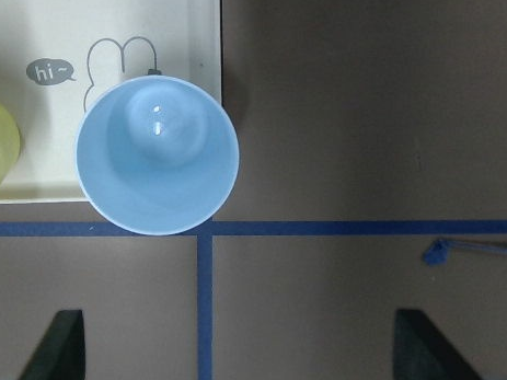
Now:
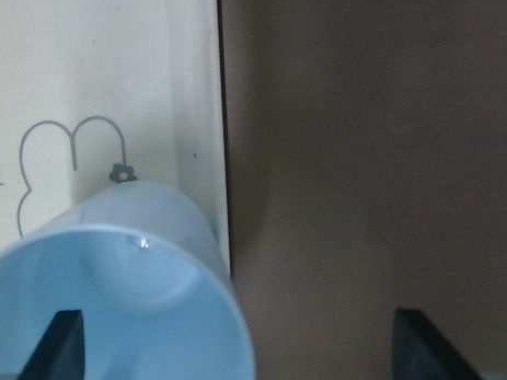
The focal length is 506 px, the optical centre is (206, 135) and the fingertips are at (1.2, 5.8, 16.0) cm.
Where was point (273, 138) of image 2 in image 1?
[252, 56]
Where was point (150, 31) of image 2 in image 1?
out of view
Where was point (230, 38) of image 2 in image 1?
out of view
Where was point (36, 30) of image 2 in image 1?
out of view
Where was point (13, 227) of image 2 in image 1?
[81, 108]
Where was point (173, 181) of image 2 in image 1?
[187, 81]
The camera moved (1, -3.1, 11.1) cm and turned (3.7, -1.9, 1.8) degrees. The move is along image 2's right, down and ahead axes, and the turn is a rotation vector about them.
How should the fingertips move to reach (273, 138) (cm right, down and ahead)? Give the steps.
Match in image 1: (252, 56)
Lens distortion: small
With the camera's turn undone = (252, 56) rotated by (-3.7, 1.9, -1.8) degrees = (267, 87)
Shift in y = 87 - 138 = -51 px
Pixels from centre = 87 - 135 = -48 px
Depth = (focal length * move down - pixels from centre * move ahead) / shift = (506 * (-3.1) - (-48) * 11.1) / (-51) = (-1568.6 - (-532.8)) / (-51) = -1035.8 / (-51) = 20.3 cm
Right of the camera = (x - centre x) * depth / focal length = (273 - 206) * 20.3 / 506 = 2.7 cm
Down from the camera = (y - centre y) * depth / focal length = (138 - 135) * 20.3 / 506 = 0.1 cm
From the fingertips = (right, down, depth) - fingertips = (2.7, 0.1, 20.3) - (1.2, 5.8, 16.0) = (1.5, -5.7, 4.3) cm
Would the fingertips close on that exact spot? no
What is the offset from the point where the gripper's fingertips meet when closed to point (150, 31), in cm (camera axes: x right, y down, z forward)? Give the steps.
Match in image 1: out of view, so can't triangulate
Depth: about 19.0 cm
Right of the camera = (x - centre x) * depth / focal length = (150 - 206) * 19.0 / 506 = -2.1 cm
Down from the camera = (y - centre y) * depth / focal length = (31 - 135) * 19.0 / 506 = -3.9 cm
From the fingertips = (right, down, depth) - fingertips = (-2.1, -3.9, 19.0) - (1.2, 5.8, 16.0) = (-3.3, -9.7, 3.0) cm
Would the fingertips close on that exact spot? no
